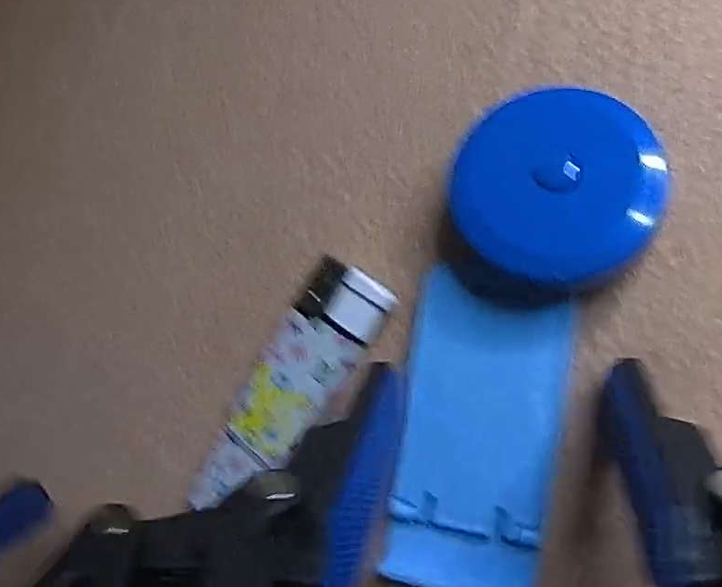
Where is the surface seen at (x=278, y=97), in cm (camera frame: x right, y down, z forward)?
(-2.8, -6.1, 17.4)

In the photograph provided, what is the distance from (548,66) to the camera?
5.39 inches

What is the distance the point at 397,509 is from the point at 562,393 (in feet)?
0.158

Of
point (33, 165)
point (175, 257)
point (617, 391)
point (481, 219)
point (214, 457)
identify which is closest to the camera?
point (617, 391)

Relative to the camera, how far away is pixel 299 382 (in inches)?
5.55

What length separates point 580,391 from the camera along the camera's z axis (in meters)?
0.121

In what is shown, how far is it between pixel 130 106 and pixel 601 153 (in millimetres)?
179

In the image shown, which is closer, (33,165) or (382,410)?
(382,410)

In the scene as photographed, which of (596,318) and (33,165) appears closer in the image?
(596,318)

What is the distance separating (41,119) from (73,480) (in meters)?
0.166

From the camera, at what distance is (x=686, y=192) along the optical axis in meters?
0.116

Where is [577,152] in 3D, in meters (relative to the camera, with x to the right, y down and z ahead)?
(0.047, -0.031, 0.116)

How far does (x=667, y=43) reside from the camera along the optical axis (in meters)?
0.123

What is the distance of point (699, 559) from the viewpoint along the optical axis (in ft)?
0.196

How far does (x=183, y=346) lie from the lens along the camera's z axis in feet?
0.563

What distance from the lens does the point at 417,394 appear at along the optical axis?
0.134m

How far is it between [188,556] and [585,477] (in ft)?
0.281

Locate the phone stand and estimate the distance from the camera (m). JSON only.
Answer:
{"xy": [485, 430], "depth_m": 0.126}
